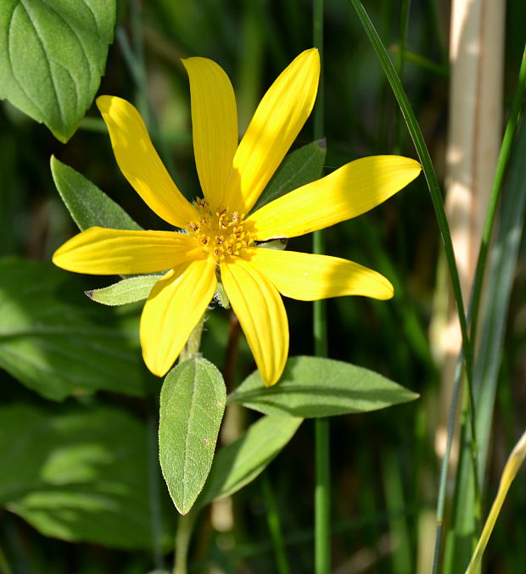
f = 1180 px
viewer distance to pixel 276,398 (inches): 8.0
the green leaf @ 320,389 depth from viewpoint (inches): 7.9
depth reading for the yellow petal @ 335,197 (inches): 7.6
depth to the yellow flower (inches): 8.1
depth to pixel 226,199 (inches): 8.2
